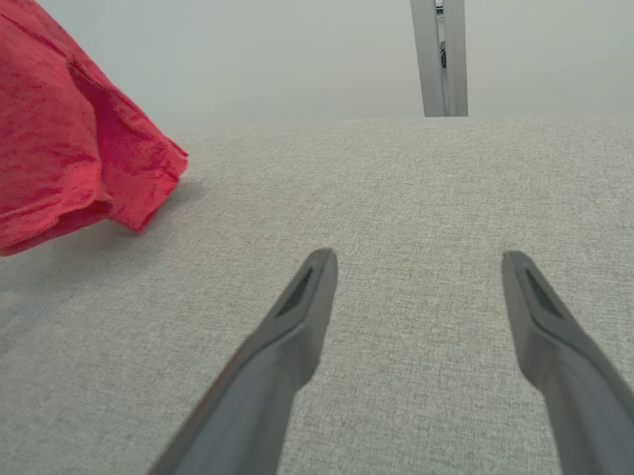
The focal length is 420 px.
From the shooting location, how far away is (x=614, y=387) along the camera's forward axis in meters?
0.060

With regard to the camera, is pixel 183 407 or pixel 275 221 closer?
pixel 183 407

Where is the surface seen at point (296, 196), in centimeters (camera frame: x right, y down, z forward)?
(-1.4, -3.0, 31.5)

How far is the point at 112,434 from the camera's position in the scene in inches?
8.17

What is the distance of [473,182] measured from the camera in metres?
0.272

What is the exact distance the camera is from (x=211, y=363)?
8.56 inches

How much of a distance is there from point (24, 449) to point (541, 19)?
67.4 centimetres

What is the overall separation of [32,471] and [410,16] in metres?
0.642

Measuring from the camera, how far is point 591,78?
542 mm

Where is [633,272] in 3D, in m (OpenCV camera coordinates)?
(0.155, 0.018, 0.180)

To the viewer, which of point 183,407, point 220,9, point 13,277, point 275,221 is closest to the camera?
point 183,407

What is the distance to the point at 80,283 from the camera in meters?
0.303

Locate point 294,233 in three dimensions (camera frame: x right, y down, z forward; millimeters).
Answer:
(-14, -3, 279)

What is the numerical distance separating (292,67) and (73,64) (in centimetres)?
48.5

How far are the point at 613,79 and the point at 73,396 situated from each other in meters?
0.694

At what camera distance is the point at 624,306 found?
169mm

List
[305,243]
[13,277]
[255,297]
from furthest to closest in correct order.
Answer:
[13,277]
[305,243]
[255,297]

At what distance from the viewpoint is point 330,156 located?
1.173 ft

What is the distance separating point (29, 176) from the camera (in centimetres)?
28.1

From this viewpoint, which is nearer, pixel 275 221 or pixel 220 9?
pixel 275 221

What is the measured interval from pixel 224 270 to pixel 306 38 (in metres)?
0.551

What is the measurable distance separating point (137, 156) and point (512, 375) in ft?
0.968

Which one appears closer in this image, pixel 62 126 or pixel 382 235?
pixel 382 235
